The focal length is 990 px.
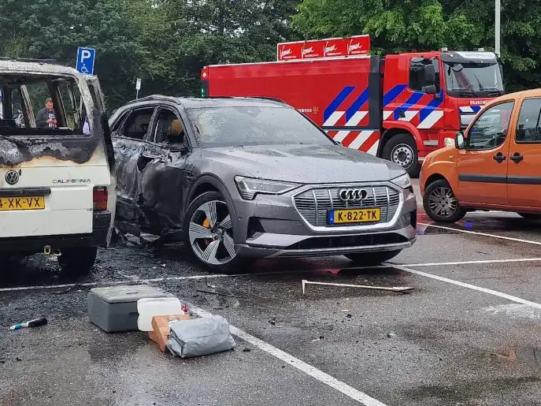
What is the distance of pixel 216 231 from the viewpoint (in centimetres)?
888

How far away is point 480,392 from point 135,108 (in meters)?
6.66

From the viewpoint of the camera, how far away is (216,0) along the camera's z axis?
61.4 m

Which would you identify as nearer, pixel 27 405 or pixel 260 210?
pixel 27 405

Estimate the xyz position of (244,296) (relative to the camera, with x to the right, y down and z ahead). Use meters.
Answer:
(-0.21, 0.74, 7.81)

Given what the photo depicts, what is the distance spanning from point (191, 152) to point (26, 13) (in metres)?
52.7

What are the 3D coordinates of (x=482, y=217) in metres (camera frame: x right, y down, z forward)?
(3.01, 0.21, 14.14)

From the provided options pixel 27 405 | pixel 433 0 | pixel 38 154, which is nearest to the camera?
pixel 27 405

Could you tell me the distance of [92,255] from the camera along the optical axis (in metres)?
8.65

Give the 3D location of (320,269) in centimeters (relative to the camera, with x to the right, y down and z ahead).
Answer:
(46, 62, 924)

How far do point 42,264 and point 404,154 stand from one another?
1314cm

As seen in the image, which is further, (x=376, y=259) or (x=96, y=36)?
(x=96, y=36)

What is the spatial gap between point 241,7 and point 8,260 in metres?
53.3

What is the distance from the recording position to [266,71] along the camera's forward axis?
83.0 feet

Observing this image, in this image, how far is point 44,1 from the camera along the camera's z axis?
58.9 metres

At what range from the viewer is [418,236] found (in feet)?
38.6

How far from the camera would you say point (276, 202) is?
8.41 metres

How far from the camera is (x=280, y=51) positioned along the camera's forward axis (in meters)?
28.8

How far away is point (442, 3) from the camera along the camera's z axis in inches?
1420

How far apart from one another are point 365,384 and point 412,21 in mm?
29807

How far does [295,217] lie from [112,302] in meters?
2.31

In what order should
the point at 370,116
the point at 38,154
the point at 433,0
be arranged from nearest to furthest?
the point at 38,154
the point at 370,116
the point at 433,0

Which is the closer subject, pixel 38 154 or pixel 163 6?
pixel 38 154
